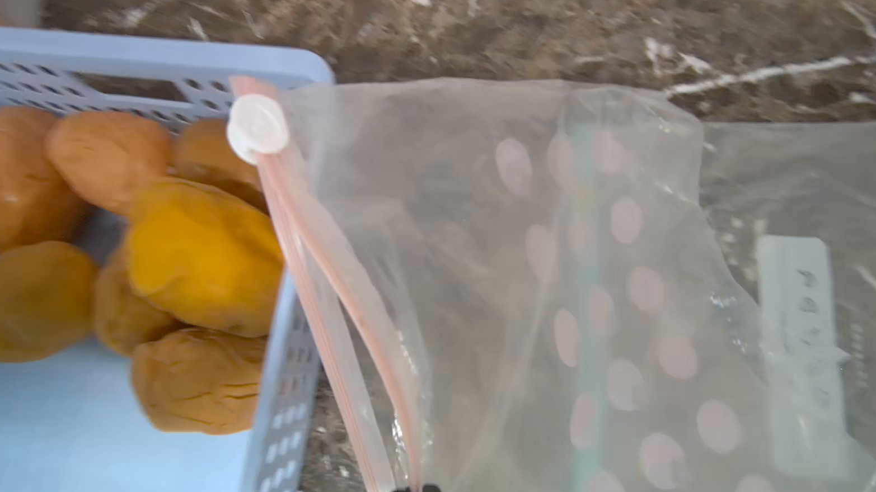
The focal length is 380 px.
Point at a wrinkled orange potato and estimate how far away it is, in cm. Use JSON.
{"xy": [108, 149], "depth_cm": 20.5}
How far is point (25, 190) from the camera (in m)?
0.224
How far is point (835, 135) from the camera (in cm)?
23.0
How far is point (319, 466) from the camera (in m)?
0.226
